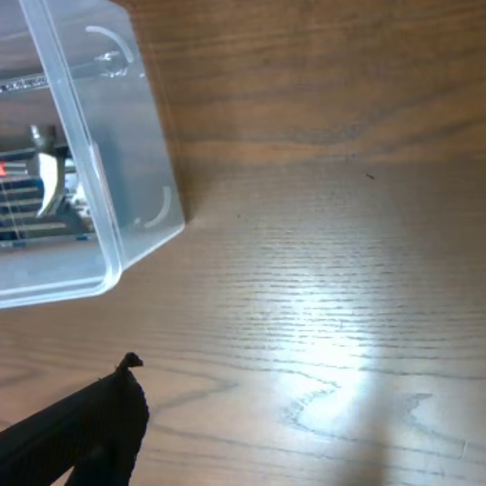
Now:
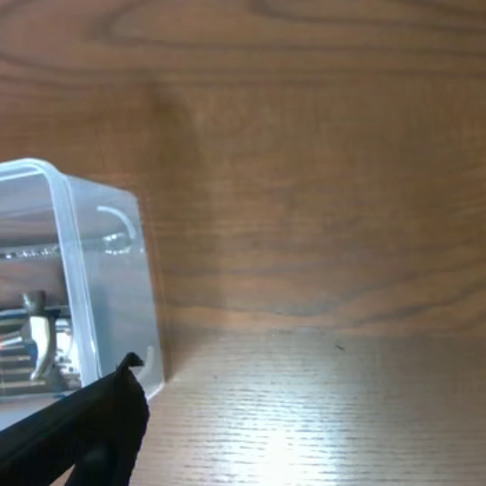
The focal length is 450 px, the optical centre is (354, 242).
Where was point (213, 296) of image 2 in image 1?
[227, 126]
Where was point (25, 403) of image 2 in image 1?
[50, 247]
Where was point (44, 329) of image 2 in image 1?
[53, 169]
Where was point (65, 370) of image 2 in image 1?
[83, 213]
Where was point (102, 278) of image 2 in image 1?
[104, 115]
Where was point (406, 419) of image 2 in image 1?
[444, 250]
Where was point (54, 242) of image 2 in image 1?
[42, 73]
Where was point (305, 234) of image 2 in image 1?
[325, 44]
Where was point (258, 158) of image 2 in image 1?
out of view
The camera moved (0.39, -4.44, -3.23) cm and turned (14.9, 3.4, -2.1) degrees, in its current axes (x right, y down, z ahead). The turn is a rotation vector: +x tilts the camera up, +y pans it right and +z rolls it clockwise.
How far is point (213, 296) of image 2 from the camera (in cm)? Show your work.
Match in image 1: (227, 126)
Lens distortion: small
Without the rotation = (227, 126) rotated by (-14.9, -3.4, 2.1) degrees = (204, 240)
Shift in y = 240 - 296 = -56 px
Pixels from centre = 240 - 242 = -2 px
Depth = (focal length × move down - pixels from centre × move ahead) / shift = (450 × (-4.44) - (-2) × (-3.23)) / (-56) = (-1998 - 6.46) / (-56) = -2004.46 / (-56) = 35.8 cm
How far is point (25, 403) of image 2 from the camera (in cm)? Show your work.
Match in image 1: (50, 247)
Lens distortion: too large to triangulate
Depth ≈ 36.9 cm
